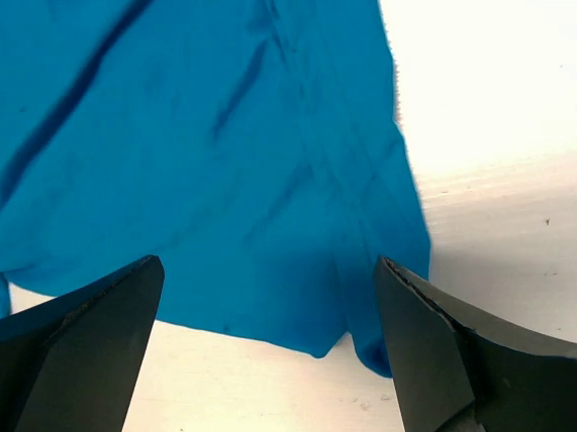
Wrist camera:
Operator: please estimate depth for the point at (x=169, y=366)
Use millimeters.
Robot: 303 mm.
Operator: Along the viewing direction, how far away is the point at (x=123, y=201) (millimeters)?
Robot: 273 mm.
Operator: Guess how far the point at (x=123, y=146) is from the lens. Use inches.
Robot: 10.4 in.
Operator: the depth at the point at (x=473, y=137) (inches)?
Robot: 8.0 in.
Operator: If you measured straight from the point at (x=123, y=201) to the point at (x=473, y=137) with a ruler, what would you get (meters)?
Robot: 0.222 m.
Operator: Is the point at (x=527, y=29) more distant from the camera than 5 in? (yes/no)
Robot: Yes.
